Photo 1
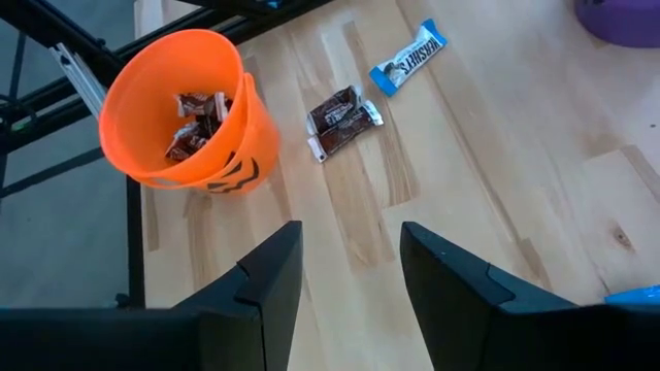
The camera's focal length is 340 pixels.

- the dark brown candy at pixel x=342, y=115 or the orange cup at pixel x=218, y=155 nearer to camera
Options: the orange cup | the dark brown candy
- the orange cup
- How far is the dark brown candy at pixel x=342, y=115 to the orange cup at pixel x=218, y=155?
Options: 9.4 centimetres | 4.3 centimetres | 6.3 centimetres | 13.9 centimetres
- 13.9 centimetres
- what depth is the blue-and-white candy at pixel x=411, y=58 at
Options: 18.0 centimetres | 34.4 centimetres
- 34.4 centimetres
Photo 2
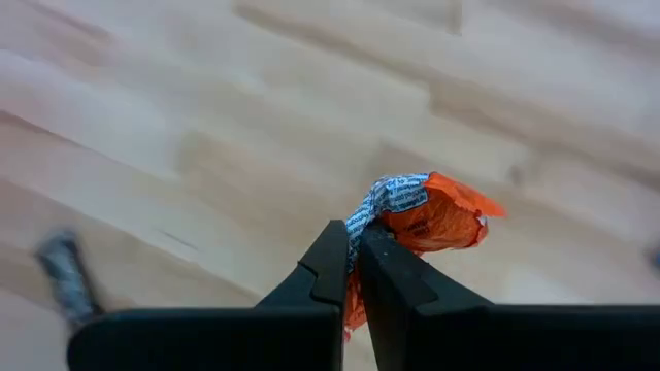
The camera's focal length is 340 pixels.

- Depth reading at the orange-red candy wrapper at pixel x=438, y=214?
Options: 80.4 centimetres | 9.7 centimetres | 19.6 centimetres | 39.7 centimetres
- 9.7 centimetres
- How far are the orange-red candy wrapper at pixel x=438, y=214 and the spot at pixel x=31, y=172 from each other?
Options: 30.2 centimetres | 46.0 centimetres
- 30.2 centimetres
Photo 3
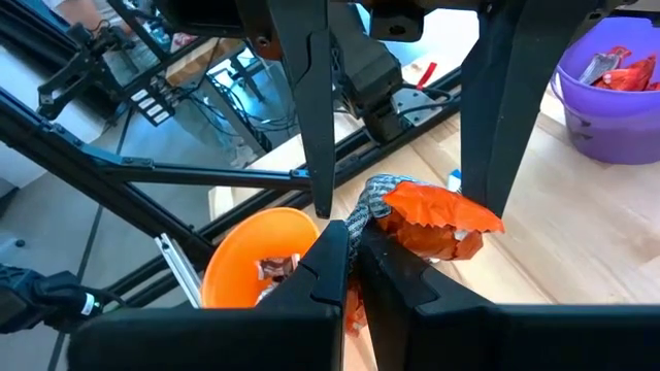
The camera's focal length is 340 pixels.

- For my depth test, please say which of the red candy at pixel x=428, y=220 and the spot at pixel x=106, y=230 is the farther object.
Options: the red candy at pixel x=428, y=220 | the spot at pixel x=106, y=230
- the spot at pixel x=106, y=230
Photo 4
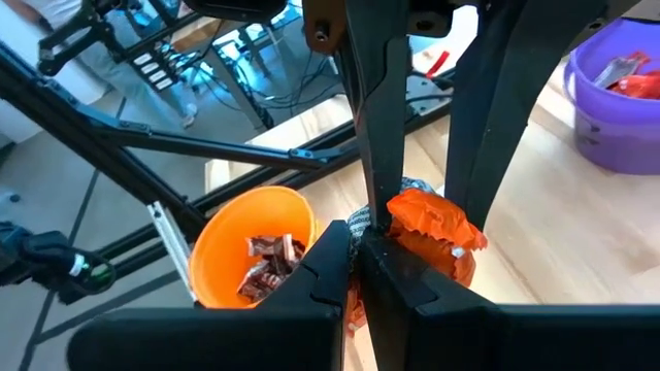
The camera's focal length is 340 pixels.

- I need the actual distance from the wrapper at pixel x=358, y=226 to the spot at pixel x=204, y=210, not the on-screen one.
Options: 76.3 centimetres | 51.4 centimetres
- 51.4 centimetres
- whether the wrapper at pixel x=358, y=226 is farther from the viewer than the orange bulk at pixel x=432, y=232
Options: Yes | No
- Yes
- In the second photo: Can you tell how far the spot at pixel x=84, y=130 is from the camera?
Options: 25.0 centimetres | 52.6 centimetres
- 25.0 centimetres
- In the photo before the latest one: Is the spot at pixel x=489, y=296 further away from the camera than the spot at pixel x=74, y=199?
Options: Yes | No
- No
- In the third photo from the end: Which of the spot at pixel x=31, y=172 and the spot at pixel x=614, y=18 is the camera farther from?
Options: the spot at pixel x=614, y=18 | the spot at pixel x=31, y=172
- the spot at pixel x=31, y=172
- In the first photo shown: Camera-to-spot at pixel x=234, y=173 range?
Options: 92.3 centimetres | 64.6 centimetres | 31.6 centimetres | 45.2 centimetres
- 31.6 centimetres
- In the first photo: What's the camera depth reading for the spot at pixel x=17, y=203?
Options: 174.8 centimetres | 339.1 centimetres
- 174.8 centimetres
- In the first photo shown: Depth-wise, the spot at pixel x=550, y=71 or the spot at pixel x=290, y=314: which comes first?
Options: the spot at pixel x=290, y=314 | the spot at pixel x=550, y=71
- the spot at pixel x=290, y=314
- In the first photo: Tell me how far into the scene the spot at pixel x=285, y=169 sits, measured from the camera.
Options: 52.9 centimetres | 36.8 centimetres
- 36.8 centimetres
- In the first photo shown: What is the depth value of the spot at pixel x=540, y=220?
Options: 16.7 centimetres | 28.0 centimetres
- 28.0 centimetres
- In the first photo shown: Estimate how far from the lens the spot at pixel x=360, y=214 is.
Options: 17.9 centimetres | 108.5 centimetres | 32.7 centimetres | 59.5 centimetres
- 32.7 centimetres
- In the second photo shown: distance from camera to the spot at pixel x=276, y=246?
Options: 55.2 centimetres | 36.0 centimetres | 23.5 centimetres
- 23.5 centimetres
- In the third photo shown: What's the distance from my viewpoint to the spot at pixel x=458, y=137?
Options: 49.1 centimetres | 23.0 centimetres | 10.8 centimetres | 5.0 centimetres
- 49.1 centimetres
